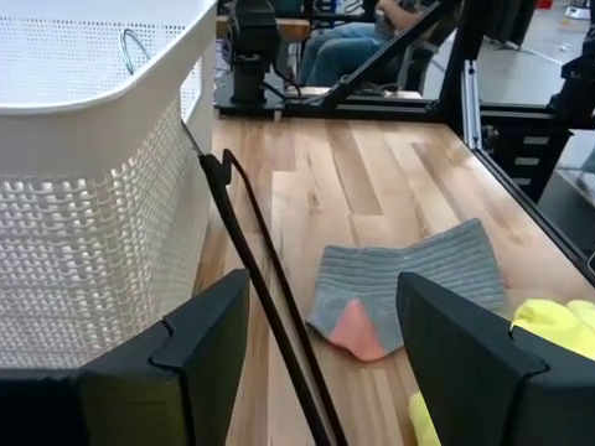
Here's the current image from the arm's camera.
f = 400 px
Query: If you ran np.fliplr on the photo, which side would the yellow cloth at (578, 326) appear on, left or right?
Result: left
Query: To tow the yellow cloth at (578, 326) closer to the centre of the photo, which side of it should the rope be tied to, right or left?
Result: left
